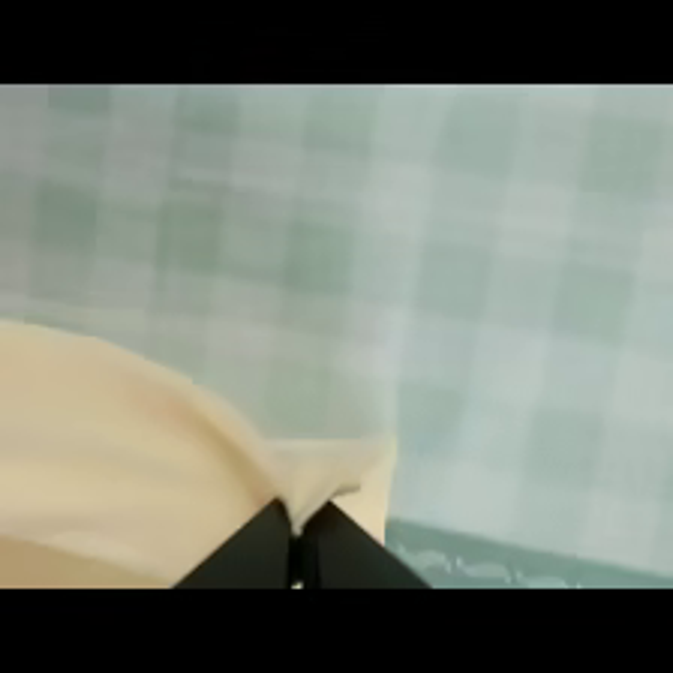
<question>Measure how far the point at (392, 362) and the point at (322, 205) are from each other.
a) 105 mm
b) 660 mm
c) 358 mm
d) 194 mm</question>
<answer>a) 105 mm</answer>
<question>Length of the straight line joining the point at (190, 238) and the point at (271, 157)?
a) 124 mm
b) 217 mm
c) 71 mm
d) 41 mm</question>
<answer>c) 71 mm</answer>
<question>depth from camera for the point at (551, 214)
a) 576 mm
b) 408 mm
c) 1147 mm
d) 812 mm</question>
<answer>b) 408 mm</answer>
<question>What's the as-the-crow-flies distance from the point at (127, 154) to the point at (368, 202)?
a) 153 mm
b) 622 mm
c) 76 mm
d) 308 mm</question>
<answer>a) 153 mm</answer>
